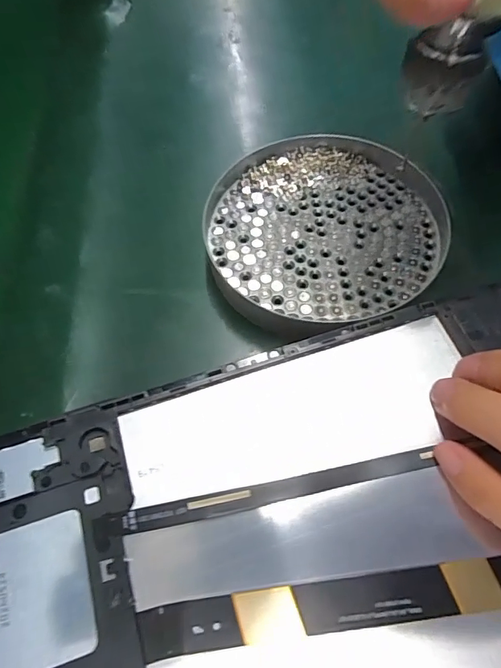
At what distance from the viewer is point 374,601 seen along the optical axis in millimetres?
136

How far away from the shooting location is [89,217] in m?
0.244

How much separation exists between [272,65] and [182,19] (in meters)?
0.087

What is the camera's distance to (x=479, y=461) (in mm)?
143

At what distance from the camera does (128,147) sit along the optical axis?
0.273 m

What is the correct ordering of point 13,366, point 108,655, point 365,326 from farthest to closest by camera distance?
1. point 13,366
2. point 365,326
3. point 108,655

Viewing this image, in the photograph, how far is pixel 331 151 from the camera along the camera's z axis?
0.243 metres

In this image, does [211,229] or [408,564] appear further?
[211,229]

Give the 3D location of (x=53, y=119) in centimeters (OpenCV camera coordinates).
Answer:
(-12.3, -13.4, 28.4)

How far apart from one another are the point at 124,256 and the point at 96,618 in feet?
0.527

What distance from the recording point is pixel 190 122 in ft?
0.936

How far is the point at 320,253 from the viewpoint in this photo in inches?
8.54

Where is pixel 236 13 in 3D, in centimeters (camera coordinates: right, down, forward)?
(-1.0, -23.8, 33.6)

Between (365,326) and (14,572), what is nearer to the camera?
(14,572)

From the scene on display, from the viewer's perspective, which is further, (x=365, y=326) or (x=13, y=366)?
(x=13, y=366)

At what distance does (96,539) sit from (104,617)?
0.022 meters

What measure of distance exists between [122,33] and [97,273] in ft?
0.696

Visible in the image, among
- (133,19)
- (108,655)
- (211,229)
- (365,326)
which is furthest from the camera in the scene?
(133,19)

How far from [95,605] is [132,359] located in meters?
0.100

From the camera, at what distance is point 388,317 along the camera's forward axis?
18.2 cm

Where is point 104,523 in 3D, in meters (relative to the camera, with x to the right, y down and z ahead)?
(-0.048, 0.062, 0.148)

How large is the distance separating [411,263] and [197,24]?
0.826 feet

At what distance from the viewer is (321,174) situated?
238 mm
